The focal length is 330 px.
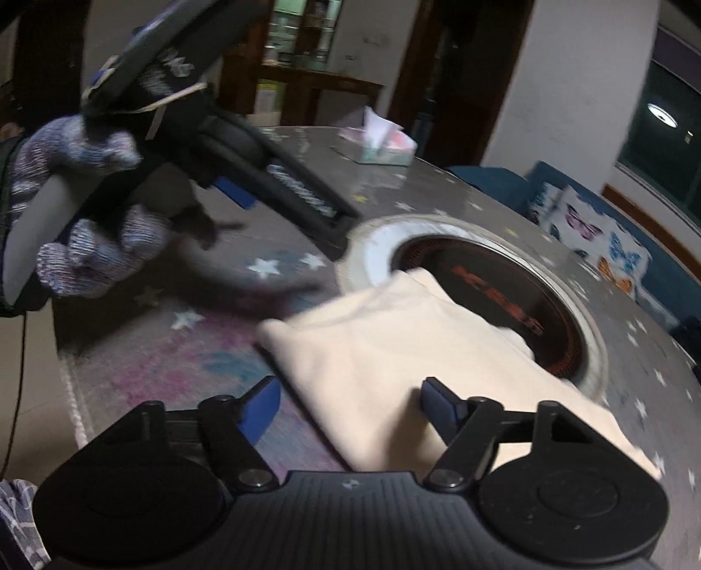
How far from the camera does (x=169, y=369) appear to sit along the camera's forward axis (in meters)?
0.168

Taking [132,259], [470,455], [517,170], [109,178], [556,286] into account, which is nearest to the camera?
[470,455]

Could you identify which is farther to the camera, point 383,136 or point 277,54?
point 277,54

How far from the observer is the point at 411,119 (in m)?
2.379

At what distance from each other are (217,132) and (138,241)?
6.1cm

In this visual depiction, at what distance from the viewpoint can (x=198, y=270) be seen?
9.39 inches

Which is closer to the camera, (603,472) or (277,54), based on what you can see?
(603,472)

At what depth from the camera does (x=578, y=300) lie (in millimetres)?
362

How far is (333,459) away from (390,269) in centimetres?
19.2

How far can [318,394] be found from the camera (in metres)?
0.169

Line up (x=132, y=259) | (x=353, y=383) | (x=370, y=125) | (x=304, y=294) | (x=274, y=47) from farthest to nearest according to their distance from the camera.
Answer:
(x=274, y=47)
(x=370, y=125)
(x=304, y=294)
(x=353, y=383)
(x=132, y=259)

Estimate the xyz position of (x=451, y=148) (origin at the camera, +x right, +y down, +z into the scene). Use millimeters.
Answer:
(837, -1286, 2397)

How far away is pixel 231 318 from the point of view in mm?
210

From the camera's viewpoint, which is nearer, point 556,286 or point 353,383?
point 353,383

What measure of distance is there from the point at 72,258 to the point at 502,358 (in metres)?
0.260

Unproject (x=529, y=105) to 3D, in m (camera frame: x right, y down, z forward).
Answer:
(1.098, -1.215, 1.498)

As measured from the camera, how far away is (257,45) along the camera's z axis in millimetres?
3029

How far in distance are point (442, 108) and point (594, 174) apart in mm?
1617

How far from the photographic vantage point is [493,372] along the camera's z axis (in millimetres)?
200

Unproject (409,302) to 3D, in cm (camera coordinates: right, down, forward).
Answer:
(4.3, -0.1, 23.2)

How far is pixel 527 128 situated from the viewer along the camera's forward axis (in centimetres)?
157.6

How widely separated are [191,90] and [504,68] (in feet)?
7.459

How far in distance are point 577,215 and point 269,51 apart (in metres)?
4.284
